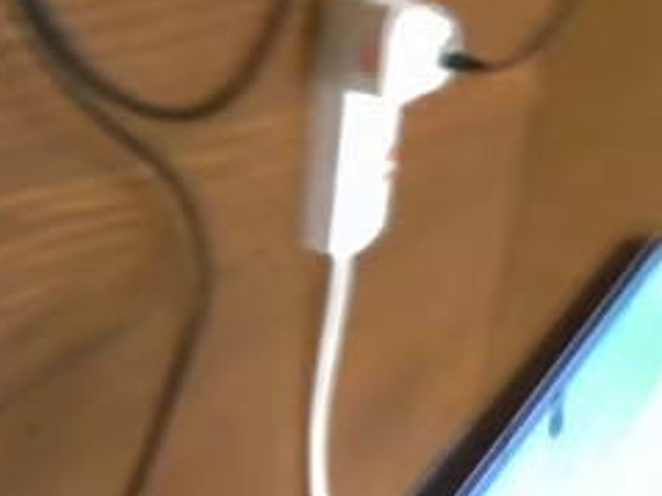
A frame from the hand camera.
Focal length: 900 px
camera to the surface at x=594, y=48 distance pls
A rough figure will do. Approximately 0.79 metres
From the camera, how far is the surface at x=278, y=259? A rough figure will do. Approximately 0.51 metres
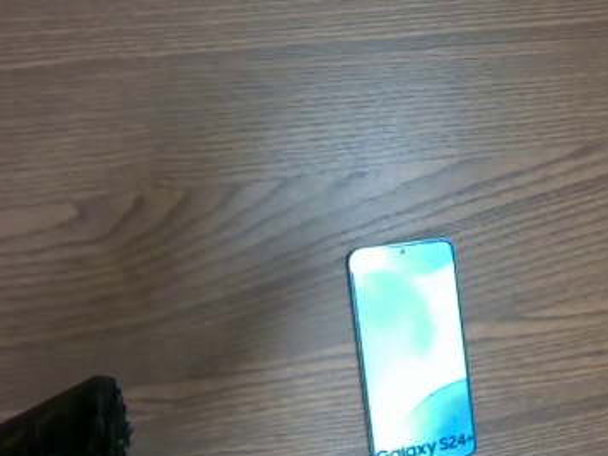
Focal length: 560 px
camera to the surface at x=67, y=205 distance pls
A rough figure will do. Approximately 0.38 metres
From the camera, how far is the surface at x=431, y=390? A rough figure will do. Approximately 0.39 metres
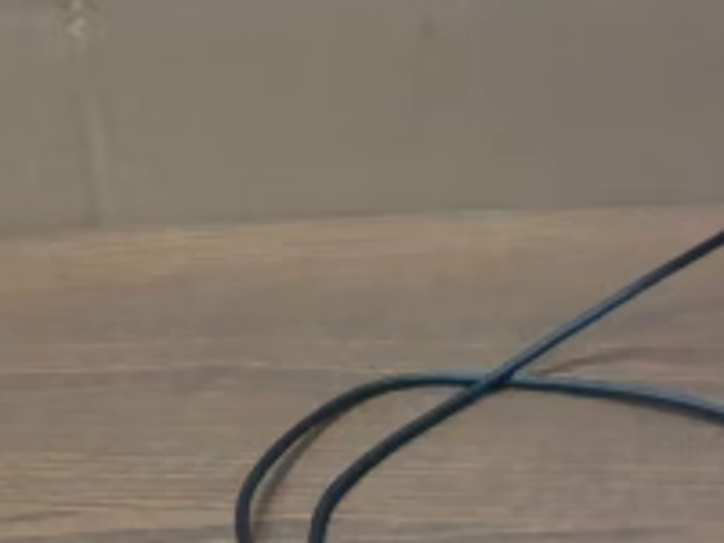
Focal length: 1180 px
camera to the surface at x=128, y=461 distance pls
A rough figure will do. Approximately 0.44 metres
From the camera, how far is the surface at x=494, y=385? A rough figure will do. Approximately 0.49 metres
